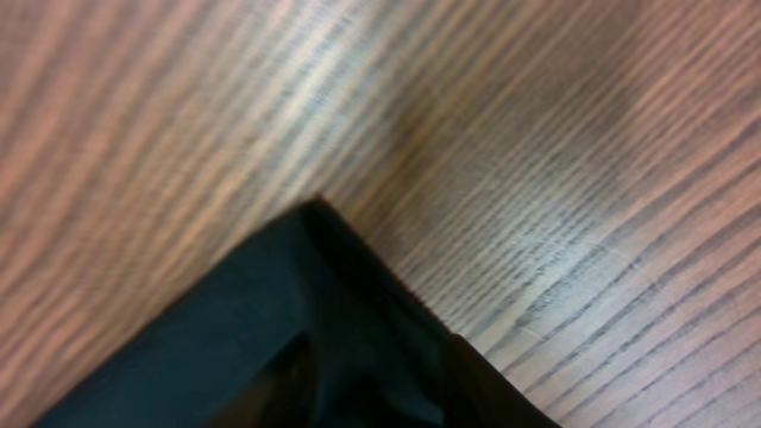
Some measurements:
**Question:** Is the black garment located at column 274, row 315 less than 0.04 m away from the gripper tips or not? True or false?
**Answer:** False.

